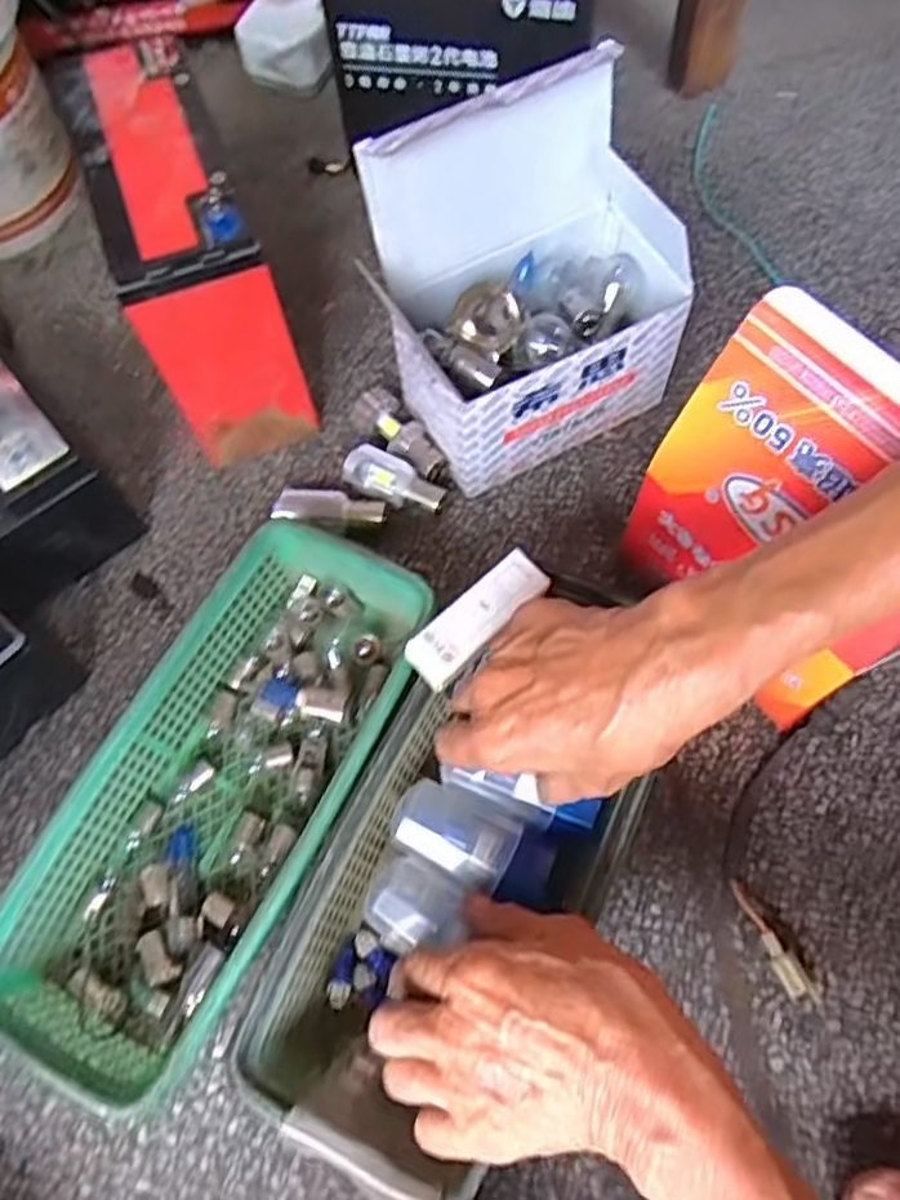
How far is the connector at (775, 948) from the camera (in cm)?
41.4
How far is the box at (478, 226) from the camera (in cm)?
47.6
